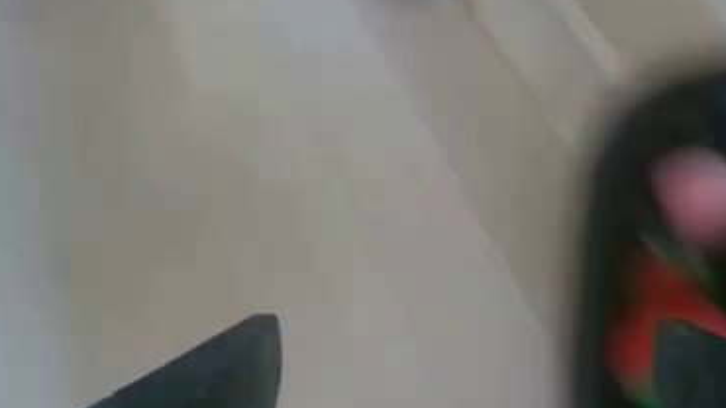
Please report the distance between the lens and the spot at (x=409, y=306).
26.4 centimetres

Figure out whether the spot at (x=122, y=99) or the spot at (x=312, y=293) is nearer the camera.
the spot at (x=312, y=293)

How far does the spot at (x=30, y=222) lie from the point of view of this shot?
34.2 centimetres

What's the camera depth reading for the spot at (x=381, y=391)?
25.0 centimetres

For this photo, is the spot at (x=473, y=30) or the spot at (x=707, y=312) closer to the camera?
the spot at (x=707, y=312)

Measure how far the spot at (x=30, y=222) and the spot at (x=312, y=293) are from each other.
16.4 centimetres

